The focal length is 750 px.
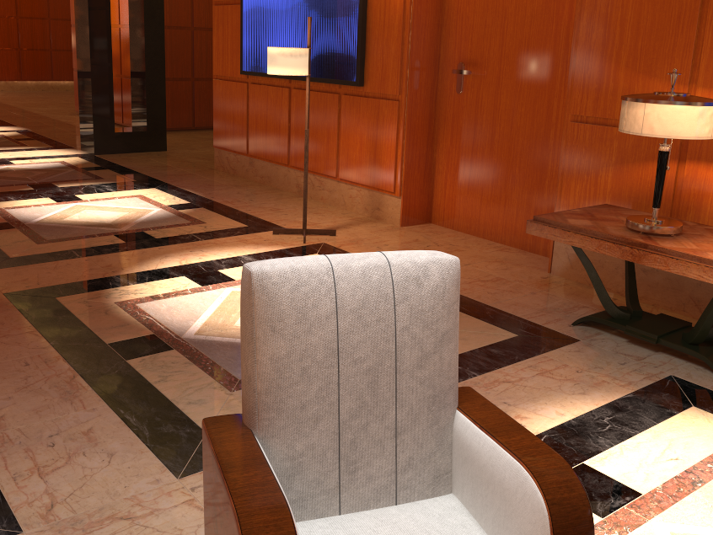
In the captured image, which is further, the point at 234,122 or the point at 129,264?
the point at 234,122

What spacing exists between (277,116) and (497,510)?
6.14 meters

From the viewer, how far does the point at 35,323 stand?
3870 mm

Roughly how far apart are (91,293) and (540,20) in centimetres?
356

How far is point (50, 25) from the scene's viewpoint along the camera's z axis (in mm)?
19275

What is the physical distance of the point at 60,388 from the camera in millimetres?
3186

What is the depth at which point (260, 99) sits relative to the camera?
7607 mm

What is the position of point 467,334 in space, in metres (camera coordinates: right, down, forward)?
(0.59, 0.35, 3.98)

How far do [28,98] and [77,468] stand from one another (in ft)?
54.9

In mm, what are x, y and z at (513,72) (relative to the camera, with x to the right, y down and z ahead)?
(1170, -1449, 5510)

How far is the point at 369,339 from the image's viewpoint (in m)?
1.78

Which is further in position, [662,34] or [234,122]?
[234,122]

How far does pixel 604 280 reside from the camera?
481cm

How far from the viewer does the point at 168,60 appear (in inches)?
457

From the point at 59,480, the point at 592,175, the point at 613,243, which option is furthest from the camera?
the point at 592,175

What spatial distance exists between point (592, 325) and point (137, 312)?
251 cm

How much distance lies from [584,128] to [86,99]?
22.3 feet

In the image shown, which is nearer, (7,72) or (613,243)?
(613,243)

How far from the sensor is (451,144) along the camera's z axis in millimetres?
6122

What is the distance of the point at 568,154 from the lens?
15.8ft

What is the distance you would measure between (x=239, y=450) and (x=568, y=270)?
12.4 ft

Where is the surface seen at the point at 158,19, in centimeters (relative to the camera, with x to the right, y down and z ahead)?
(-255, -318, 938)

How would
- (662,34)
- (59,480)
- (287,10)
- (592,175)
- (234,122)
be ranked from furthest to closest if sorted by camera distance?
1. (234,122)
2. (287,10)
3. (592,175)
4. (662,34)
5. (59,480)
